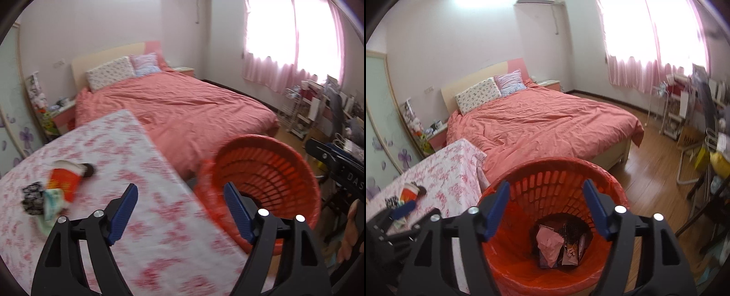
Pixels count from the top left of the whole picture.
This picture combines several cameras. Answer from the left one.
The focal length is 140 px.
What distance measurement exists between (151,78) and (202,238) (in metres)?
1.90

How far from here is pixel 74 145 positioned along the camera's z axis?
0.31m

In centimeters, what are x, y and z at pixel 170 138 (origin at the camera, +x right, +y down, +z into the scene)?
(-5.3, -5.2, 70.9)

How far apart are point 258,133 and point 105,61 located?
7.035ft

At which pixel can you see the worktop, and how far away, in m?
(159,227), 0.171 m

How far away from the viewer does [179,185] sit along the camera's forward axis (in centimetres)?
22.3

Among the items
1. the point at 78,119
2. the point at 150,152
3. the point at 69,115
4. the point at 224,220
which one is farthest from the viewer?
the point at 69,115

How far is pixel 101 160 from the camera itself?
26.7cm

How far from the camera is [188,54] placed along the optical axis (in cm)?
240.5

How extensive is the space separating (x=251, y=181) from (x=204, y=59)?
312.9 cm

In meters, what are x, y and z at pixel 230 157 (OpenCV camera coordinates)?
(0.127, 0.022, 0.347)

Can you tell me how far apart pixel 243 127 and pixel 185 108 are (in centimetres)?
43.6

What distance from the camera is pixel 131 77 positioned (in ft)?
5.72

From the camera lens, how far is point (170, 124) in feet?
2.69

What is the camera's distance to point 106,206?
0.627ft

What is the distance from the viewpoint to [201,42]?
235.8 centimetres

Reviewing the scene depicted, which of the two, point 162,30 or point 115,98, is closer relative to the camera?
point 115,98

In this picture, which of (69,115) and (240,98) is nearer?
(240,98)
